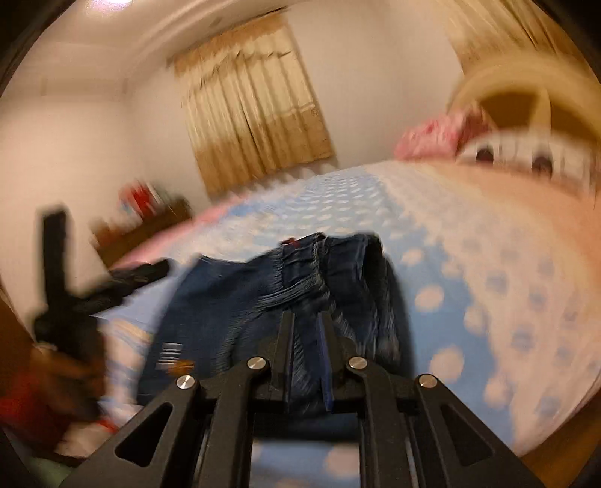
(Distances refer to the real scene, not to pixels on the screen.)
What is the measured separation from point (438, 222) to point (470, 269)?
152 millimetres

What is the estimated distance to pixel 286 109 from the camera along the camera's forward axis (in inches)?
76.05

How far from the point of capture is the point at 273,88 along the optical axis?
1.842 meters

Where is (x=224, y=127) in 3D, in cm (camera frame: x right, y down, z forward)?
(-82.7, -138.6, 206.1)

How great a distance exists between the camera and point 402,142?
1158 mm

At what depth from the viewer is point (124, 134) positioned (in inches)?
78.78

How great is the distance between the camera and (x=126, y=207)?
194.7 centimetres

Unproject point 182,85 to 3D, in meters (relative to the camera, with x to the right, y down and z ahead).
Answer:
(-1.402, -2.016, 1.832)

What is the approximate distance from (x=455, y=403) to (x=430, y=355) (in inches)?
4.89

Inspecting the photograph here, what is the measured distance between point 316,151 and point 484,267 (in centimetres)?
217.1

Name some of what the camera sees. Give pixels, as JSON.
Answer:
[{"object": "jeans", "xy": [263, 300]}]

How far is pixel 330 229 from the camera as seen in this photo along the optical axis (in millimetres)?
450

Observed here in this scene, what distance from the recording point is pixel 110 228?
1.690 meters

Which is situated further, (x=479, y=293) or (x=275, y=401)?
(x=479, y=293)

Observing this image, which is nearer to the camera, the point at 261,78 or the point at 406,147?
the point at 406,147

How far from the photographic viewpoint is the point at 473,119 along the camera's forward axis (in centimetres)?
75.2

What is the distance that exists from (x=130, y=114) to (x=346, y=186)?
3.322 metres

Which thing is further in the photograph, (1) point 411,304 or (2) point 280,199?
(2) point 280,199
